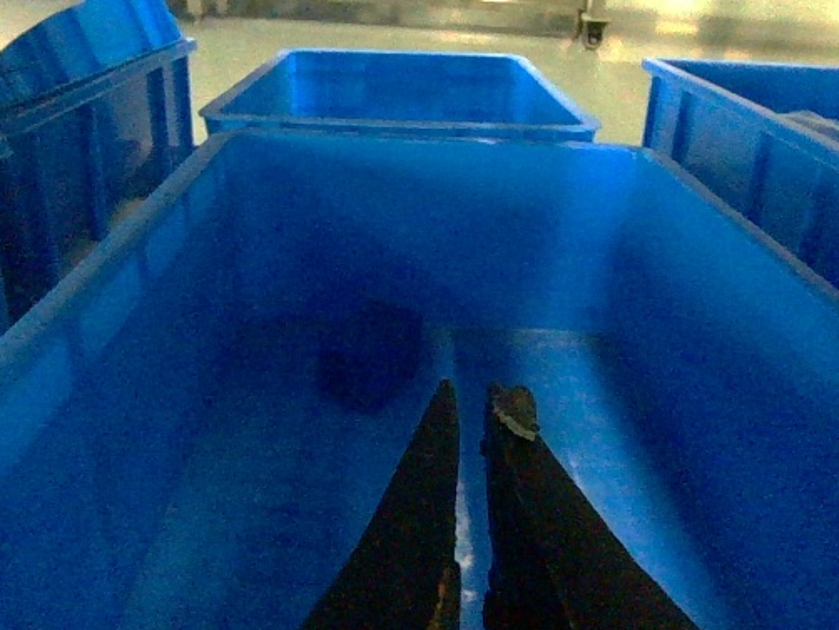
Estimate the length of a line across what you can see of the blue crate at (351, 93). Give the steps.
Physical size ≈ 31.5 cm
Edge pixels: (230, 91), (567, 97)
Apparent size = √((567 - 230)² + (97 - 91)²) = 337 px
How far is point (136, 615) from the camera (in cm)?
30.0
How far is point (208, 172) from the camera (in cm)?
40.9
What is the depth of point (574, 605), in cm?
6.1
